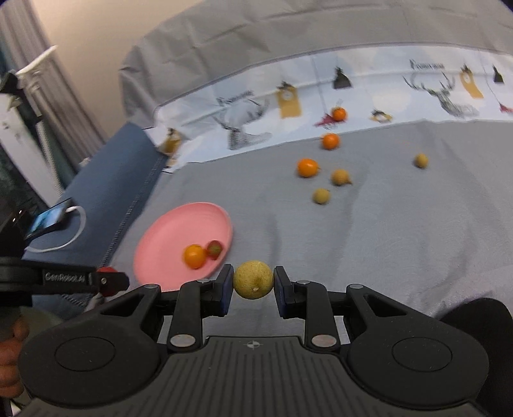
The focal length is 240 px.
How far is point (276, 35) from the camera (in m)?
0.518
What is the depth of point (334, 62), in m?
0.551
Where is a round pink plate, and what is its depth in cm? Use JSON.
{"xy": [195, 223], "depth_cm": 45.3}
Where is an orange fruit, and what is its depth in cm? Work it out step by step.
Location: (195, 255)
Edges: (194, 244), (194, 269)
Span in pixels = 269 - 244 = 25 px
Actual span ≈ 4.0 cm
Distance from the camera = focal length · actual span / span in pixels = 240 · 4.0 / 25 = 38.4 cm
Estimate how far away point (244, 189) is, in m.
0.493
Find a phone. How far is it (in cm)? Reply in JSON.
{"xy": [50, 220], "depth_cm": 35.8}
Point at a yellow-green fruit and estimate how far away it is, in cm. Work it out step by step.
Location: (253, 280)
Edges: (253, 260), (253, 299)
Span in pixels = 299 - 260 = 39 px
Actual span ≈ 2.3 cm
Distance from the camera = focal length · actual span / span in pixels = 240 · 2.3 / 39 = 14.2 cm
